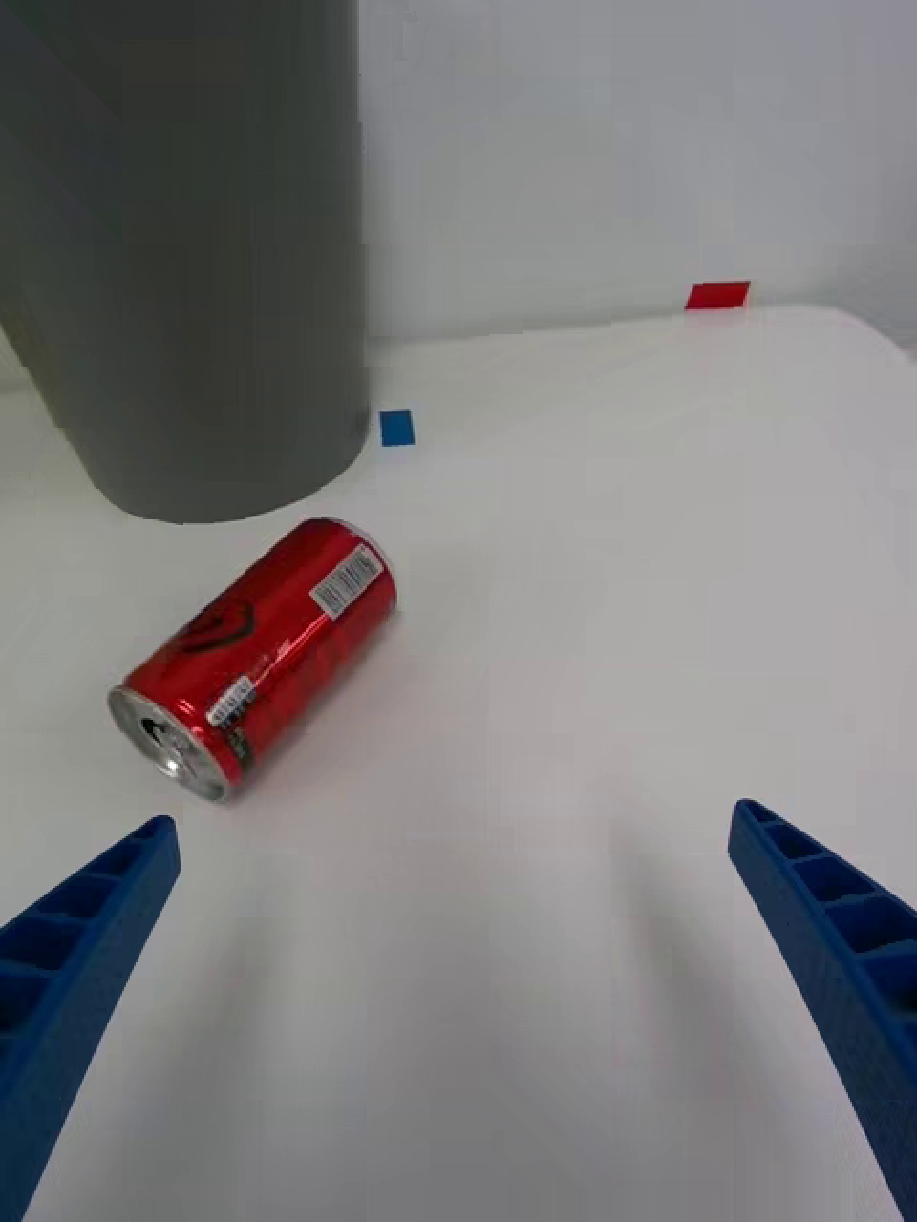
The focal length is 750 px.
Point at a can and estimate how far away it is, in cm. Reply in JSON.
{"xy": [258, 655], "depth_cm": 24.8}
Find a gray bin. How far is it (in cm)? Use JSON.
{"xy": [193, 270], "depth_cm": 27.8}
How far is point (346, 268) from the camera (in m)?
0.330
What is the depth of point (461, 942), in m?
0.226
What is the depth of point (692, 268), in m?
0.504
